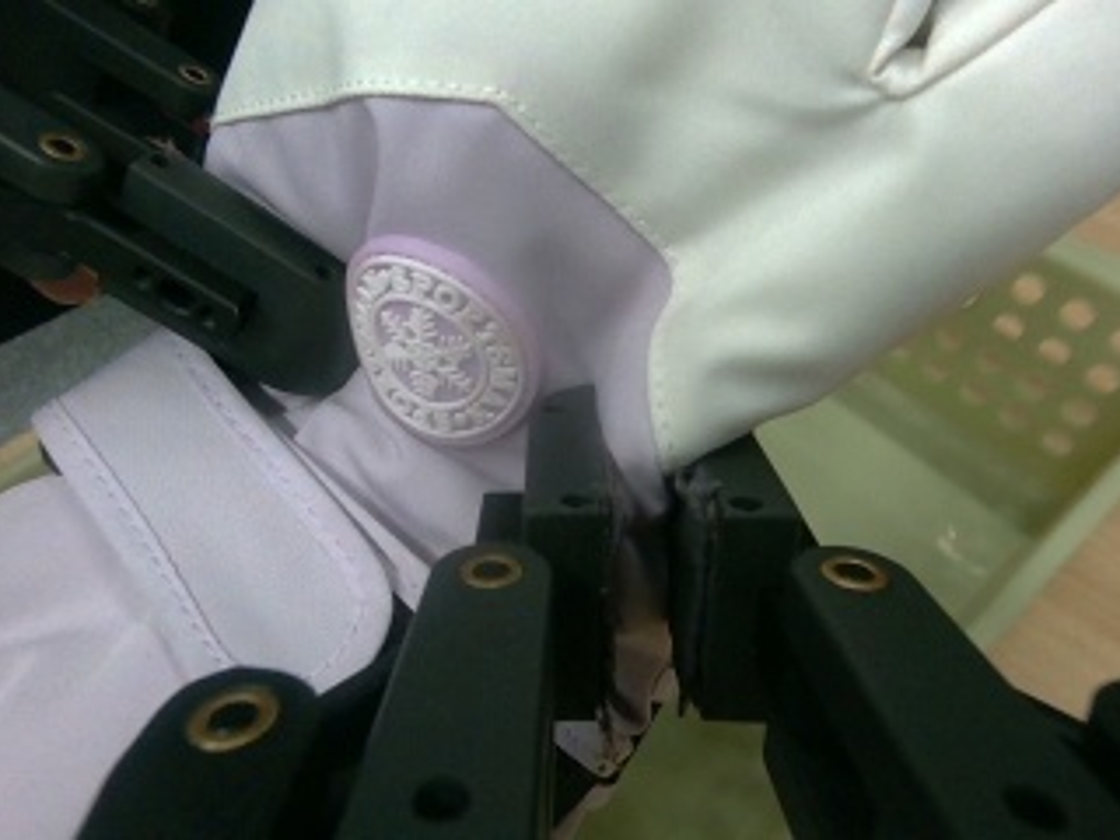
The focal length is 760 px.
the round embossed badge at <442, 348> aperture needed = 2.7 centimetres
